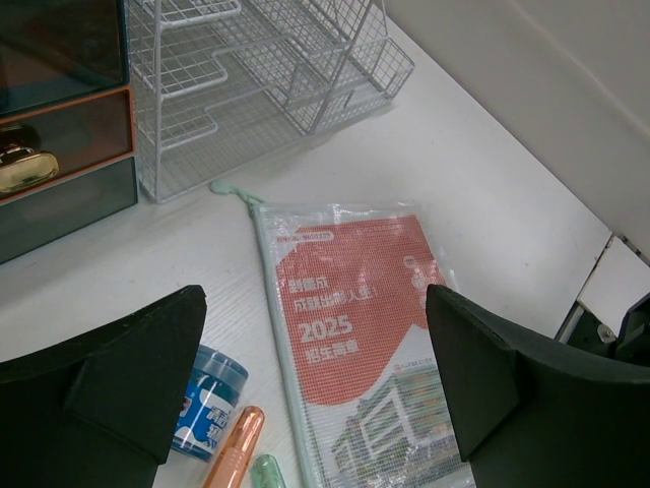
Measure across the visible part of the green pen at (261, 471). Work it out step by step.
Physical size ≈ 2.4 cm
Endpoints: (251, 471), (280, 471)
Size in pixels = 280 - 251 = 29 px
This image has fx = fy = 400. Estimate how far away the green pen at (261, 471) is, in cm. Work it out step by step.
Distance = focal length · physical size / size in pixels = 400 · 2.4 / 29 = 33.1 cm
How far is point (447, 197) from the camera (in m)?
0.568
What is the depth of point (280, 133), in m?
0.518
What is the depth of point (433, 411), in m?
0.407
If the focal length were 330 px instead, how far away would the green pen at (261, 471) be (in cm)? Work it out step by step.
Distance = focal length · physical size / size in pixels = 330 · 2.4 / 29 = 27.3 cm
